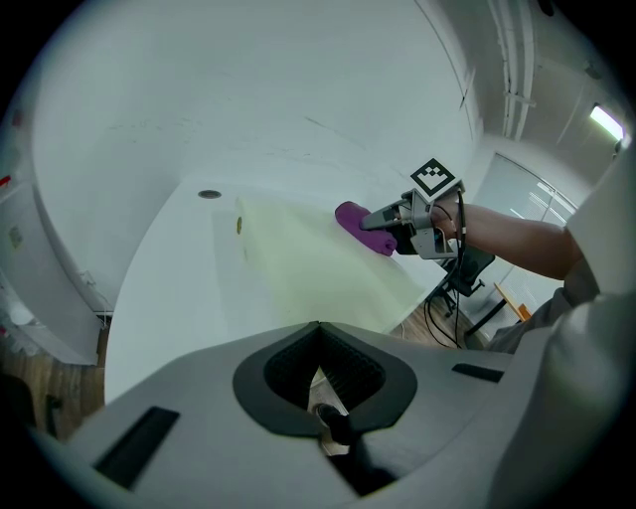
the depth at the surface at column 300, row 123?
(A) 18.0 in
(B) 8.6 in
A
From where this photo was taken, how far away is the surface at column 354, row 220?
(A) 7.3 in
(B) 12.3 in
B
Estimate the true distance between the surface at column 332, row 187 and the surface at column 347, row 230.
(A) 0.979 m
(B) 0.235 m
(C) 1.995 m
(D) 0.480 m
D
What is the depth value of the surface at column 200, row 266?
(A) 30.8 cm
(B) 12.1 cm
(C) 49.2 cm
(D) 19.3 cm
D
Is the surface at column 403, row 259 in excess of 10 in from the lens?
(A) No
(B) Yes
B
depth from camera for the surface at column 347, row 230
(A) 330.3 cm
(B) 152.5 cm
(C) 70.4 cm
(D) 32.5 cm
D
